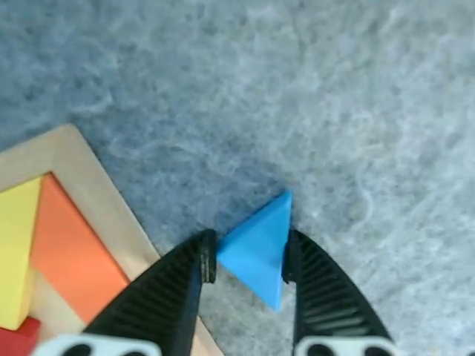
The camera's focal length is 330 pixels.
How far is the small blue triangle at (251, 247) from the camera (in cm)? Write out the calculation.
Physical span: about 2.2 cm
Edges: (218, 243), (284, 251)
Span in pixels = sqrt((284 - 218)^2 + (251 - 243)^2) = 66 px
Distance from the camera = focal length * physical span / span in pixels = 330 * 2.2 / 66 = 11.0 cm
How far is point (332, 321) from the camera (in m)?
0.083
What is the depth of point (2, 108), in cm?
9.9
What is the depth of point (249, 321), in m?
0.135
